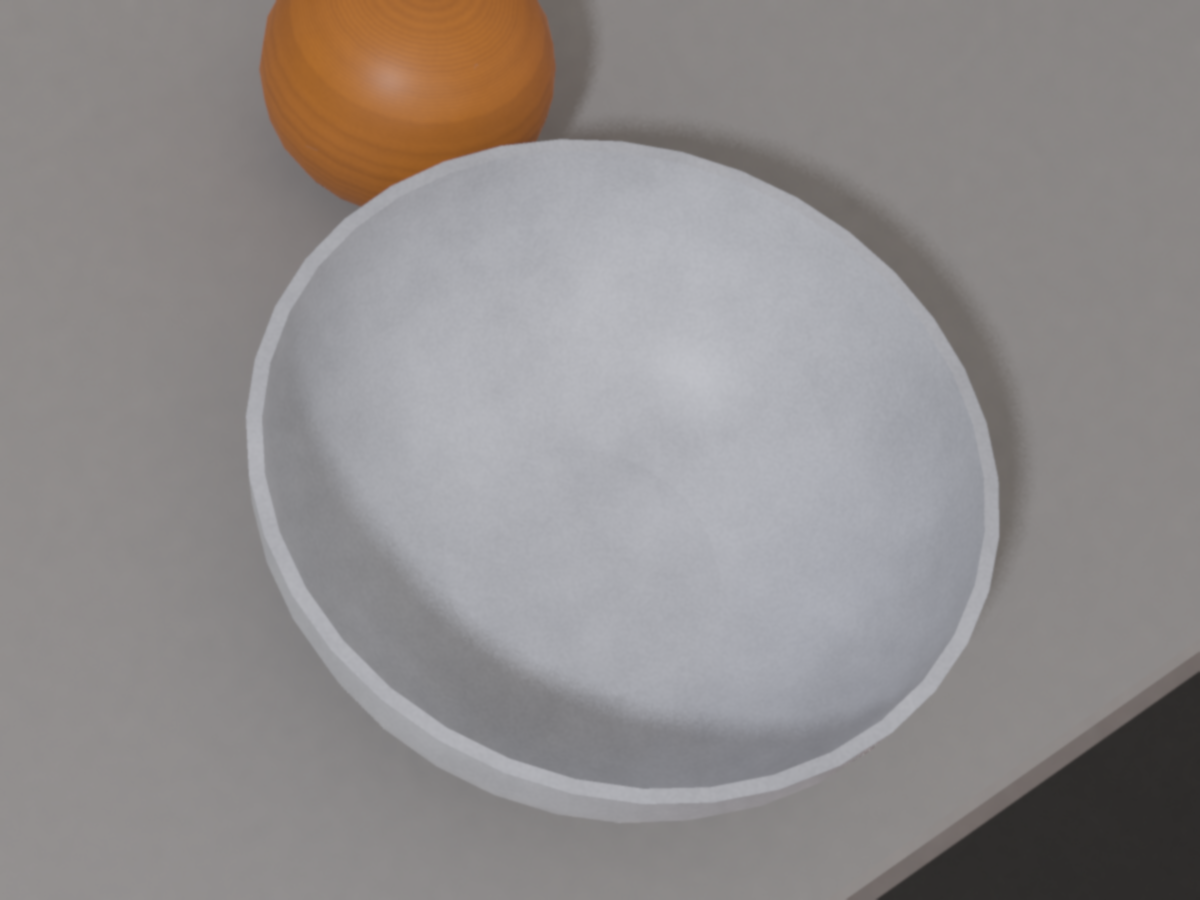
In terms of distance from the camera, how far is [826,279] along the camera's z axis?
57.5cm

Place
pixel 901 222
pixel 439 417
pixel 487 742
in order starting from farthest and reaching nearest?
1. pixel 901 222
2. pixel 439 417
3. pixel 487 742

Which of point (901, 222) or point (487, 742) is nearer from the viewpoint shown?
point (487, 742)

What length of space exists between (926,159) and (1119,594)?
0.122 m

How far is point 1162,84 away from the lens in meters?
0.682

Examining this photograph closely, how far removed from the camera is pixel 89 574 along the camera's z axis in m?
0.553

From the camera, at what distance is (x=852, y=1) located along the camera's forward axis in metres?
0.676

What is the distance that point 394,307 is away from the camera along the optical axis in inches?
22.34

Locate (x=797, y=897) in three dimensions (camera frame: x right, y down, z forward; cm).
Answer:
(4.0, 9.1, 54.7)

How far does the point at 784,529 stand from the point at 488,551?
65mm

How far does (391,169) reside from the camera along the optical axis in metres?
0.577

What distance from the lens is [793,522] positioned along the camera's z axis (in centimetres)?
58.1

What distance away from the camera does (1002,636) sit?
58.9 cm

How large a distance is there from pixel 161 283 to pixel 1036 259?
208mm

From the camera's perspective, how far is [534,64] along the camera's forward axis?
0.583m

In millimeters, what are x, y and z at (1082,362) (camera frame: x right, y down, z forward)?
(113, -21, 632)

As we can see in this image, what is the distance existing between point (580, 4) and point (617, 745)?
0.659 ft

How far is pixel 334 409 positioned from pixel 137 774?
85mm

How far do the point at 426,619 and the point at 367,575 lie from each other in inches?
0.61

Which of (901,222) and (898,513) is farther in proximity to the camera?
(901,222)

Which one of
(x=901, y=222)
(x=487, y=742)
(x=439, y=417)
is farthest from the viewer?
(x=901, y=222)

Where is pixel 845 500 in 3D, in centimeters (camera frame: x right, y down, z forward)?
(5.3, 1.1, 57.7)

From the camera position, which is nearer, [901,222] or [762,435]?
[762,435]
